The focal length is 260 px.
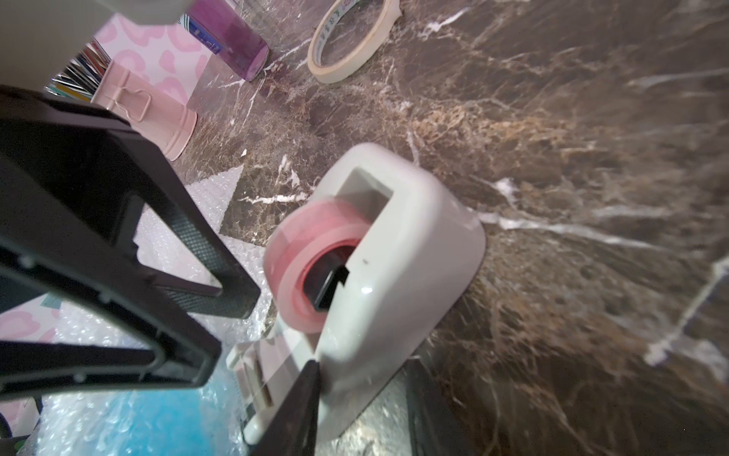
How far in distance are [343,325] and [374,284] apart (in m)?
0.018

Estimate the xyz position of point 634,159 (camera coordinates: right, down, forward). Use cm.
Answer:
(9.4, -2.2, 8.8)

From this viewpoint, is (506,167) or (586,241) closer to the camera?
(586,241)

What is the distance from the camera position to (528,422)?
0.083 metres

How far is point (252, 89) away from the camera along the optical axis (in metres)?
0.325

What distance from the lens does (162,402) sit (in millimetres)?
144

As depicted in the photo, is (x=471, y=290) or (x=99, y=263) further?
(x=471, y=290)

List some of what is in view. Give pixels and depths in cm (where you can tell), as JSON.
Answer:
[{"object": "dispenser", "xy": [398, 253], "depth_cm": 7.5}, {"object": "pale masking tape roll", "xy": [351, 43]}]

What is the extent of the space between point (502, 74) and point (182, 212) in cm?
15.7

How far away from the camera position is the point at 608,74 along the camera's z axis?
0.327 feet

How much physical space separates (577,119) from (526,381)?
0.311ft

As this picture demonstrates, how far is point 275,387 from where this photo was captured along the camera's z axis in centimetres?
10.8

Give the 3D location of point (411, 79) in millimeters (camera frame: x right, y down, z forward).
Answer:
(31, -89, 163)

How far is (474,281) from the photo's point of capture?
0.106 meters

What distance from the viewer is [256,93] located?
31.5cm

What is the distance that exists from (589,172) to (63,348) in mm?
174

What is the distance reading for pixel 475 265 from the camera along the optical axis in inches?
4.02

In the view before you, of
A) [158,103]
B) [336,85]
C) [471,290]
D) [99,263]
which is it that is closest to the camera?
[99,263]
